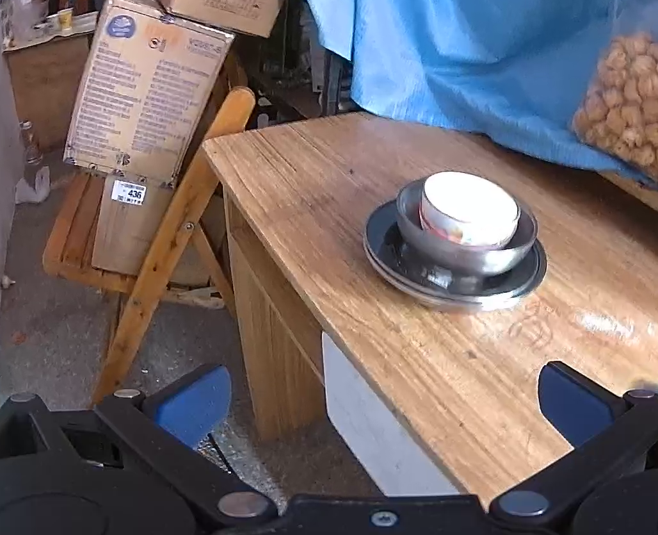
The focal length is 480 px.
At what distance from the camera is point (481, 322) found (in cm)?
36.8

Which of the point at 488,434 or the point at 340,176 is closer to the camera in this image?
the point at 488,434

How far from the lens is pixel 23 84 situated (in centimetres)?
188.3

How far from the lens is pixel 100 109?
0.64m

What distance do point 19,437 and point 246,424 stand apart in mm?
1049

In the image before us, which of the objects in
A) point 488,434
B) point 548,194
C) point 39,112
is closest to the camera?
point 488,434

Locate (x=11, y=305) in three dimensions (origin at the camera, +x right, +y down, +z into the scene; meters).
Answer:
(-1.074, 0.135, 1.349)

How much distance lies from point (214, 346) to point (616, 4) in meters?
1.17

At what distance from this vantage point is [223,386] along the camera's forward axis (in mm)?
131

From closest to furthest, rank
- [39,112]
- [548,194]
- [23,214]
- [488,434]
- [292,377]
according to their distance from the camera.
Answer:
1. [488,434]
2. [548,194]
3. [292,377]
4. [23,214]
5. [39,112]

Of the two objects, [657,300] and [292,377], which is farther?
[292,377]

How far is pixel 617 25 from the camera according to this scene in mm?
421

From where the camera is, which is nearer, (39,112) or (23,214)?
(23,214)

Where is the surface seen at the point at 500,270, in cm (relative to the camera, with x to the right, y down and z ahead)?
(13.5, 0.3, 36.3)

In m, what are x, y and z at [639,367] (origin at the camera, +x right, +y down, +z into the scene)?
(0.249, 0.085, 0.324)

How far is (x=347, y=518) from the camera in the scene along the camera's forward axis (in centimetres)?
5.8

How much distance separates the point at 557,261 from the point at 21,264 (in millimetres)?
1740

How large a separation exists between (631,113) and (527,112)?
16.3cm

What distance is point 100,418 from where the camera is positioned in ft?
0.28

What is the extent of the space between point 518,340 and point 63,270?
32.31 inches

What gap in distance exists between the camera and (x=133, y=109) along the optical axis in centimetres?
66.0

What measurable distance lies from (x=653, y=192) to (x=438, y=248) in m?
0.28

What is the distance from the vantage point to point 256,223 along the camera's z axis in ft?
1.53
